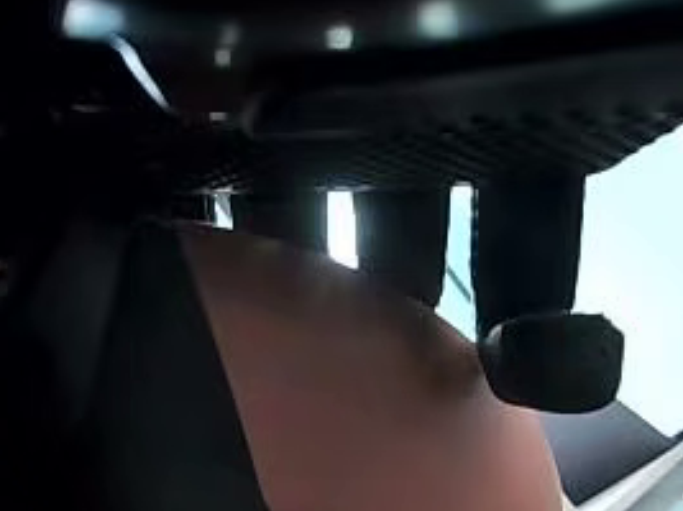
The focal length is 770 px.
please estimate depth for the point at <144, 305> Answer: Around 6.4cm.
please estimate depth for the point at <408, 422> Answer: Around 10.7cm.
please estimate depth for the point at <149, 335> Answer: Around 6.4cm.
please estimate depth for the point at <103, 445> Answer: Around 5.6cm.
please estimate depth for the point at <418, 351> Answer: Around 11.2cm.
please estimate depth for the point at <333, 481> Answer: Around 10.0cm.
